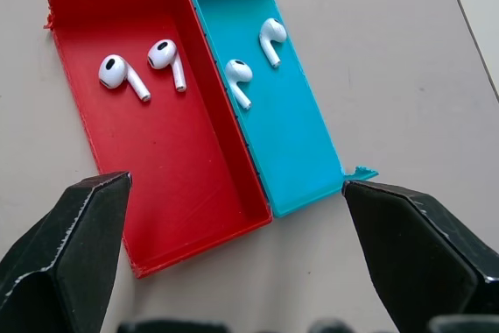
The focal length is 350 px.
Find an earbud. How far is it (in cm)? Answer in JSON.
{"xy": [163, 55], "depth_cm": 19.8}
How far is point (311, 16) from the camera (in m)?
0.25
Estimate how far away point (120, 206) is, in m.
0.09
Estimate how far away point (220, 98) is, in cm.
19.2
